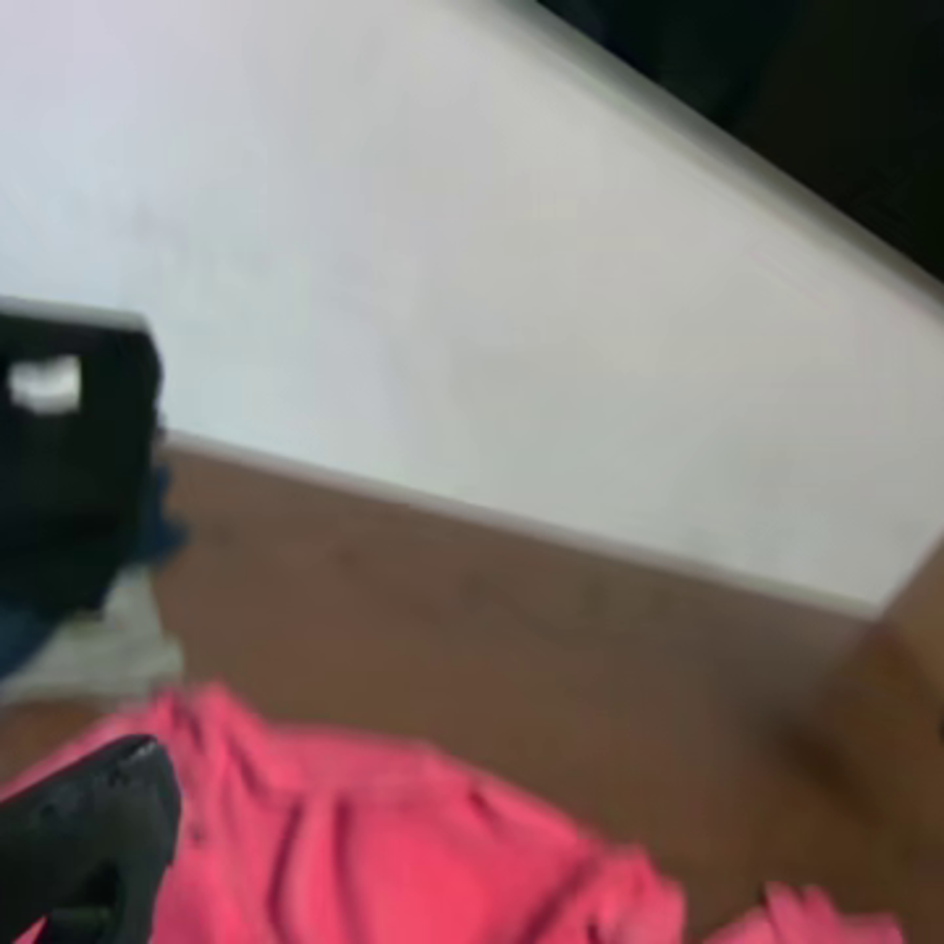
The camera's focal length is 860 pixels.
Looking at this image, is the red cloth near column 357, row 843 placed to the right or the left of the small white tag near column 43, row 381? right
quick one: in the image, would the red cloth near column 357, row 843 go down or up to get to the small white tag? up
